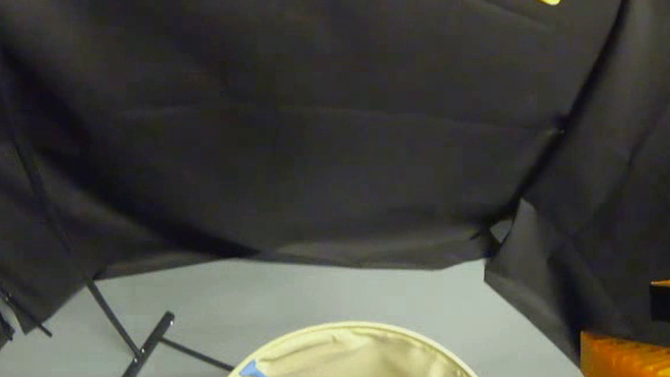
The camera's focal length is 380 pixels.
Input: Tell me the distance between the camera and the point at (350, 374). Roughly is fine. Tell me briefly.
Output: About 50 cm.
Input: Need depth of the point at (551, 264) from the camera. Roughly is fine. Tell me briefly.
Output: Depth: 102 cm.
Input: Tell which is farther away: the laundry hamper at pixel (372, 350) or the point at (413, 202). Tell me briefly.
Output: The point at (413, 202) is further away.
Input: Looking at this photo, is the point at (175, 36) farther from the camera than the point at (543, 358)? True or false?
Output: False.
Input: Is the point at (91, 23) more distant from the camera than 20 cm? True or false?
Output: True.
Input: Given 200 cm, is the point at (507, 332) nearer the camera than that? True or false?
Output: True.
Input: Not the pixel distance, the real one: how far is the laundry hamper at pixel (372, 350) from the point at (350, 374)? Roughly is fine. Tell me briefly.
Output: approx 7 cm
